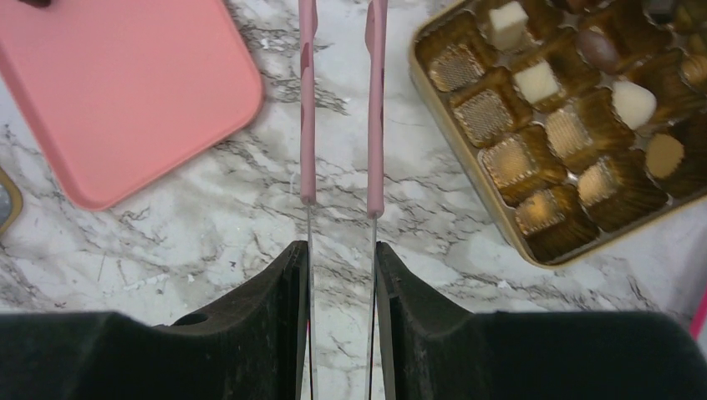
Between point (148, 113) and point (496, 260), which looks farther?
point (148, 113)

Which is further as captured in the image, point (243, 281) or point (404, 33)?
point (243, 281)

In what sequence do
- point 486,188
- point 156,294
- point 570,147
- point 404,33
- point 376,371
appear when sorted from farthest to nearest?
1. point 156,294
2. point 376,371
3. point 404,33
4. point 570,147
5. point 486,188

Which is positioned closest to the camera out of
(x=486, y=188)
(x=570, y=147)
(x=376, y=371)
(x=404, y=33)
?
(x=486, y=188)

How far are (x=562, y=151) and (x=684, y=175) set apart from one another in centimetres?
7.3

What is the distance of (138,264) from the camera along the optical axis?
0.35 meters

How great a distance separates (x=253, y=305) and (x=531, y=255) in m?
0.21

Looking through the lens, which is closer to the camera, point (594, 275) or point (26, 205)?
point (594, 275)

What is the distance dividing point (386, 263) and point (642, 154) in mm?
202

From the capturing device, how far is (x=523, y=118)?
0.25 meters

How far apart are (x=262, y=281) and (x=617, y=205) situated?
26.4 cm

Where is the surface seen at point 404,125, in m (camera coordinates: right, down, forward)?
(0.041, -0.060, 0.293)

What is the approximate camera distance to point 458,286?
29.9cm

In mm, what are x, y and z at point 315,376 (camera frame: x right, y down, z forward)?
(-35, 161, 330)

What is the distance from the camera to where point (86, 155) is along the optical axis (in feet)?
1.12

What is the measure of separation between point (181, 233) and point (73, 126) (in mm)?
145

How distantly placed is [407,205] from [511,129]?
0.320ft

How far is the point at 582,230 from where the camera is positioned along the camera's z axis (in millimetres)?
244

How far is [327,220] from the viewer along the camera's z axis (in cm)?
31.2

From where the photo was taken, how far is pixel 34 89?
34.4cm

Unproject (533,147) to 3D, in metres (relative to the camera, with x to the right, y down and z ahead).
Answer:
(0.130, -0.038, 0.260)

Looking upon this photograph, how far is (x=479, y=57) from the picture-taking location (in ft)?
0.86

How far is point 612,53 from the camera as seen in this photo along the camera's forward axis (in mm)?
223
